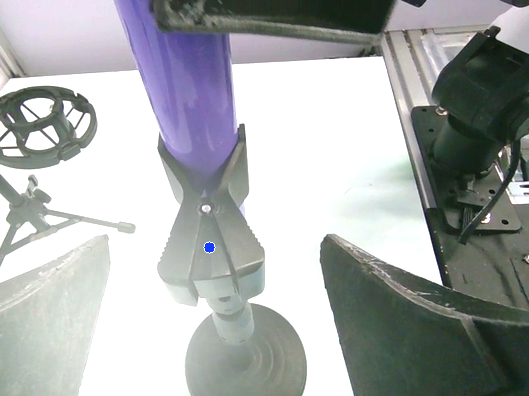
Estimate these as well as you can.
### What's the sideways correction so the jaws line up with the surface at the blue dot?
0.2 cm left

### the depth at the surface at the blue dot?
13.2 cm

